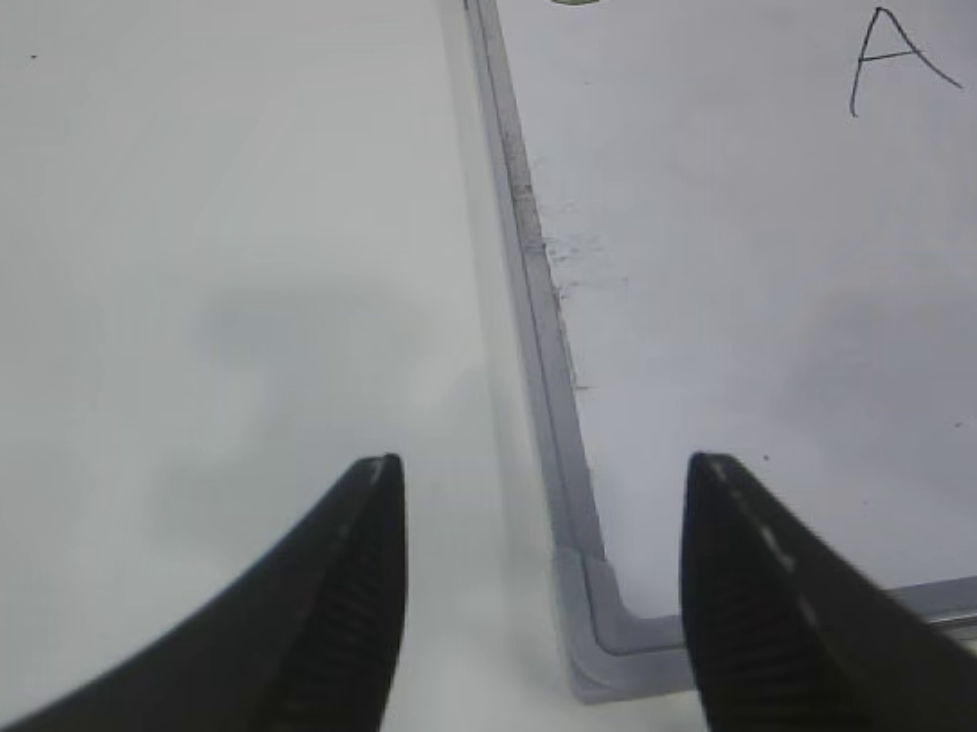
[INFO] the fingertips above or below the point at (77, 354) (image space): below
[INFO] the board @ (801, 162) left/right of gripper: right
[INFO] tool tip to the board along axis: 334 mm
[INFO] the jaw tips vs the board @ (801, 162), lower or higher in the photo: lower
